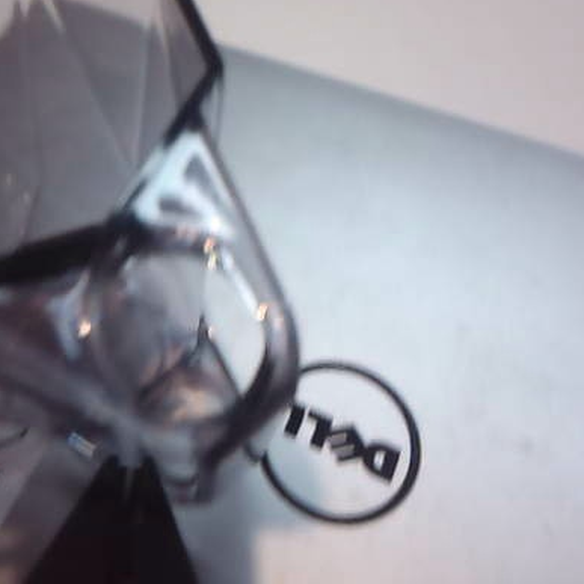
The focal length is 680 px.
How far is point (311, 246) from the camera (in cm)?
19.9
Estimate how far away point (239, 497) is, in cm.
16.6
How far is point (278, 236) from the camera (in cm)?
20.2
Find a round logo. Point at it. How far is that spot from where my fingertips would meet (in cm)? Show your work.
Where the fingertips would meet: pixel (131, 486), depth ~ 9.6 cm
Round logo: pixel (343, 459), depth ~ 16.9 cm
Forward = object depth - fingertip depth = 16.9 - 9.6 = 7.3 cm
Right of the fingertips ~ 4.5 cm
Down from the fingertips ~ 2.2 cm
Total distance = sqrt(forward**2 + right**2 + down**2) = sqrt(7.3**2 + 4.5**2 + 2.2**2) = 8.9 cm
